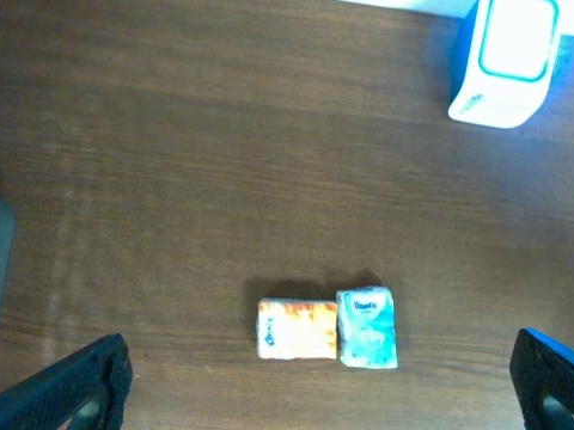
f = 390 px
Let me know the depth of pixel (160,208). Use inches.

16.4

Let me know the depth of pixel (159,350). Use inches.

15.3

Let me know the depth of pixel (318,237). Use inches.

16.2

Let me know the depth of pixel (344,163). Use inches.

16.8

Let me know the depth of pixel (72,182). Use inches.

16.7

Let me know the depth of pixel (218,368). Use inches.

15.1

